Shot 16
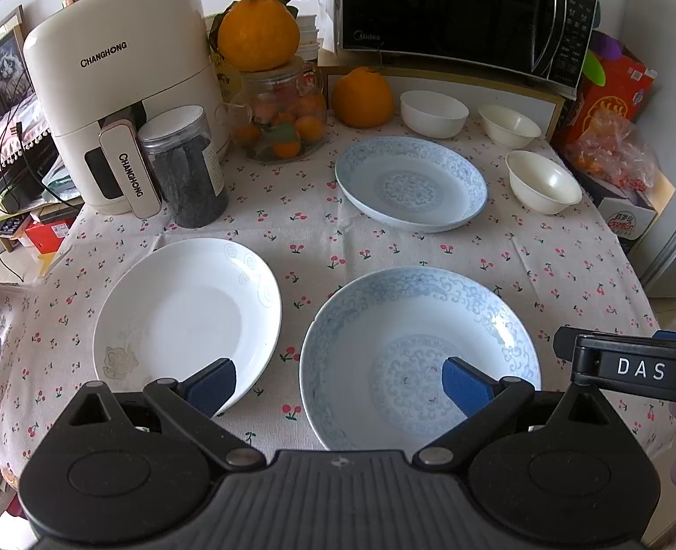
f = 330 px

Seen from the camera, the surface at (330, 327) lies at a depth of 24.5 centimeters.
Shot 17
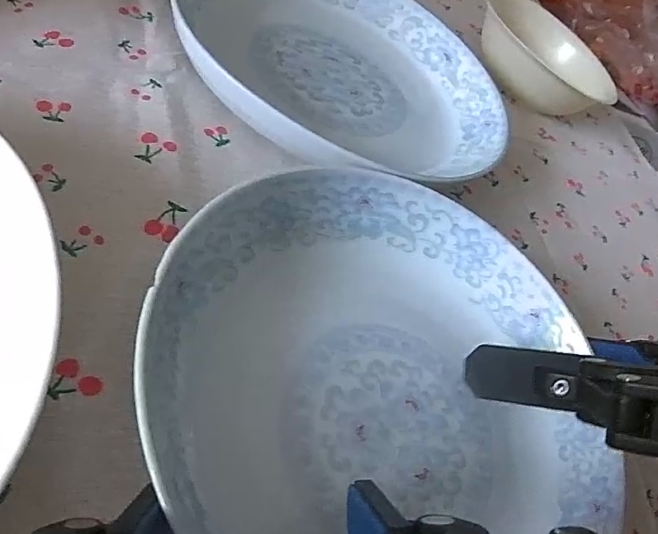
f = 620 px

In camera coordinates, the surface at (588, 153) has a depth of 41.3 centimeters.
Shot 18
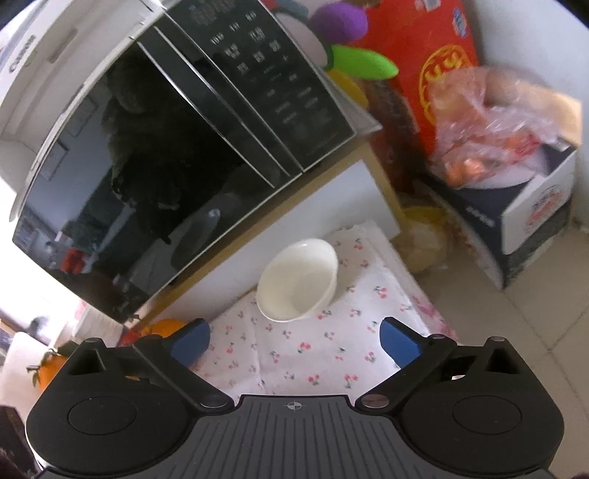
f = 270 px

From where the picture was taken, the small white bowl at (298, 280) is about 38.7 centimeters away.
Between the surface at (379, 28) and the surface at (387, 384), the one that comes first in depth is the surface at (387, 384).
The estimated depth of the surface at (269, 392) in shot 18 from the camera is 30.5 centimeters.
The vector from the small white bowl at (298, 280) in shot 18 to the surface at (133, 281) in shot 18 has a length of 24.0 centimeters.
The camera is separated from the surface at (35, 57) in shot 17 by 22.8 centimeters.
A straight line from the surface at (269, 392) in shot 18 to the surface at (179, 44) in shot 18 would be 39.2 centimeters long.
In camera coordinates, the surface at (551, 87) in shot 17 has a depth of 36.8 centimeters.
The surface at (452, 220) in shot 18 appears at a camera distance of 52.5 centimeters.
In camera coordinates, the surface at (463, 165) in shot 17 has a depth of 28.2 centimeters.
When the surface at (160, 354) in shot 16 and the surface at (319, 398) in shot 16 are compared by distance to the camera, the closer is the surface at (319, 398) in shot 16.
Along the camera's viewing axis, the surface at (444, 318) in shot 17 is 23.5 centimeters out.
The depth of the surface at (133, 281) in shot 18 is 34.4 centimeters.
